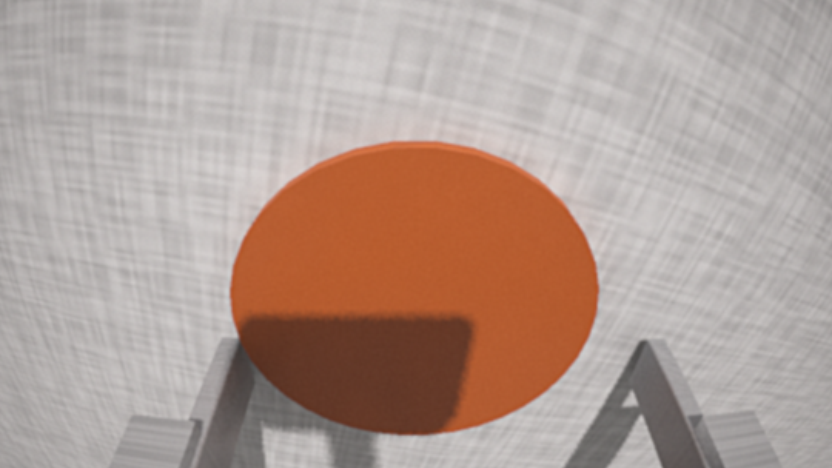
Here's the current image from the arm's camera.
Laterally, the coaster at x=413, y=288 lies away from the gripper tips by 9 millimeters left.
In camera coordinates, the coaster at x=413, y=288 has a depth of 99 millimeters.
